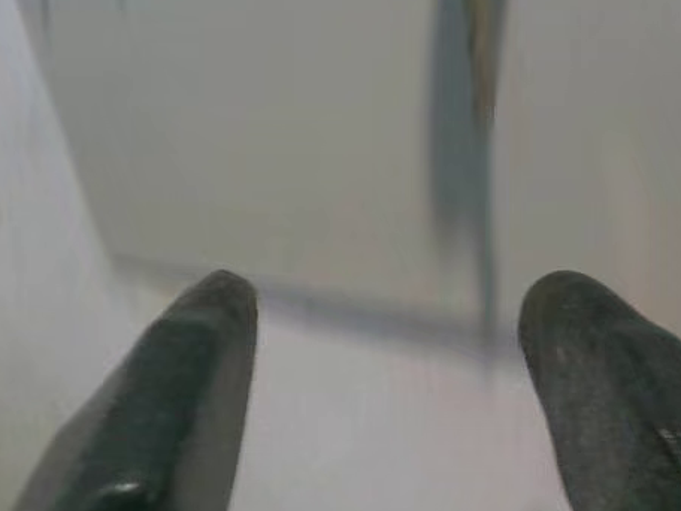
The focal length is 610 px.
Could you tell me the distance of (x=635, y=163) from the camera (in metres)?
0.115

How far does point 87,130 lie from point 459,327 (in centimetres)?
18.4

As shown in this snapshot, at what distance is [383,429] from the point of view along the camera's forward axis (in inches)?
7.86

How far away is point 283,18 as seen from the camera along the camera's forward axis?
0.522 feet

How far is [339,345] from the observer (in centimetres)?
19.8

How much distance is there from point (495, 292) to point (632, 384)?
8.0cm

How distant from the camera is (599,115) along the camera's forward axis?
116 mm

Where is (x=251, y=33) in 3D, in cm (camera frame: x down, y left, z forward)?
(-6.2, 2.5, 16.8)

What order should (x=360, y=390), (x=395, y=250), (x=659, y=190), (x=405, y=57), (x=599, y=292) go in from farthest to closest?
(x=360, y=390) > (x=395, y=250) > (x=405, y=57) > (x=659, y=190) > (x=599, y=292)

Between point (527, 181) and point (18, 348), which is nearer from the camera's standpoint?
point (527, 181)

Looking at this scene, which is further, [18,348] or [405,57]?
[18,348]

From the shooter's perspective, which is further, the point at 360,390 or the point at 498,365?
the point at 360,390

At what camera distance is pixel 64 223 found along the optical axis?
1.030ft

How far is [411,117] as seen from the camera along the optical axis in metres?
0.145

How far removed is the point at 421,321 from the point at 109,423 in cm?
11.6

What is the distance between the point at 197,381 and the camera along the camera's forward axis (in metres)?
0.066

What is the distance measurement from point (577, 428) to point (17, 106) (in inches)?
12.11

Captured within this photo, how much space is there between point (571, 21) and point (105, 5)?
165 millimetres

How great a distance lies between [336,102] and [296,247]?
0.172 feet

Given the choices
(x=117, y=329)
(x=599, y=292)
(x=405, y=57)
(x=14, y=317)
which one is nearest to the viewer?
(x=599, y=292)

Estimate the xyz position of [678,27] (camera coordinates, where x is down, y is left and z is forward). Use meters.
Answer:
(-0.039, -0.058, 0.102)

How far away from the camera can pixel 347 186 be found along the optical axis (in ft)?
0.548

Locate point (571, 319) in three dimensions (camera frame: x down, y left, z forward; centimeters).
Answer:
(0.9, -3.2, 8.4)
